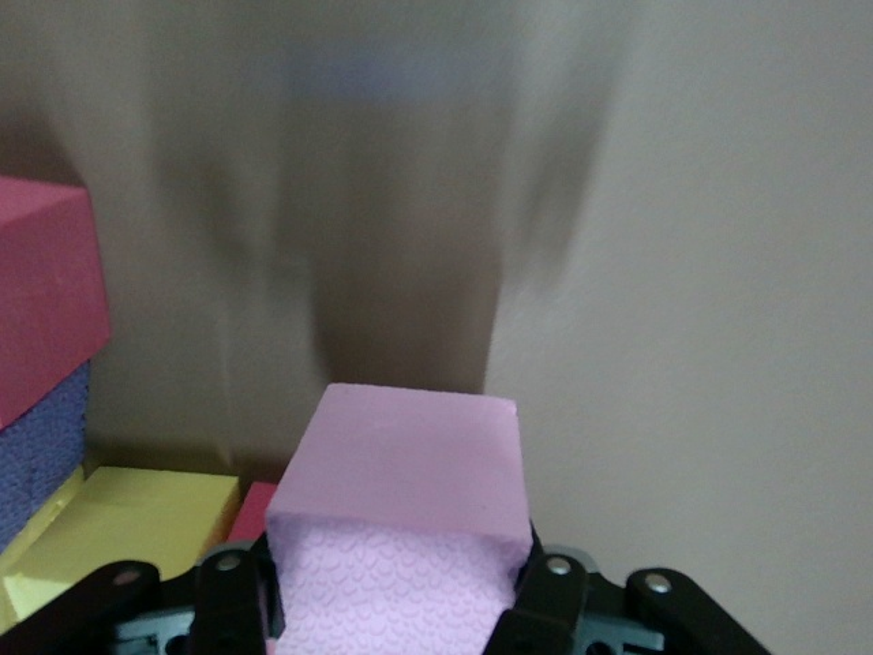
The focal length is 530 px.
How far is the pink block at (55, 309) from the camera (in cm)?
17.9
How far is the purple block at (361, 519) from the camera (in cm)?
11.8
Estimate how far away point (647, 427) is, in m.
0.227
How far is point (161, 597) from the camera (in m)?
0.109
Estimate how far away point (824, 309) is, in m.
0.202
